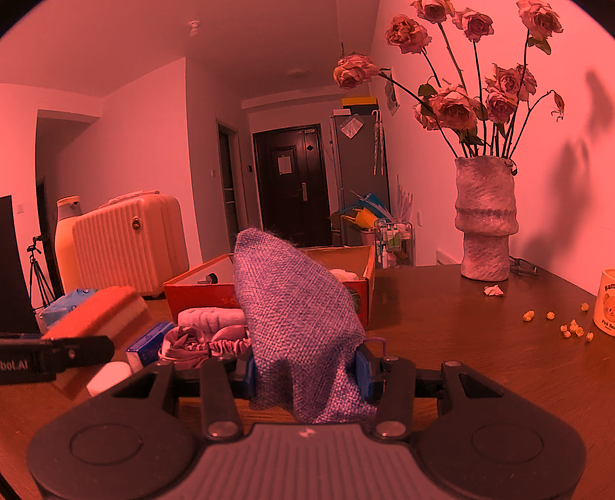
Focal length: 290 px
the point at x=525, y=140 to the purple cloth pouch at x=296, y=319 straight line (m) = 0.77
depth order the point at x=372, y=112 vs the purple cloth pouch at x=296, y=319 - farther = point at x=372, y=112
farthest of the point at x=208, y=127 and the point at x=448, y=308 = point at x=208, y=127
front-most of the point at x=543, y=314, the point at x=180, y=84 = point at x=543, y=314
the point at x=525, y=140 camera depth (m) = 0.51
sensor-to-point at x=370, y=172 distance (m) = 2.91
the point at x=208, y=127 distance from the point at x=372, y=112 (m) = 1.95
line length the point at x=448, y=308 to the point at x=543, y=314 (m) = 0.16
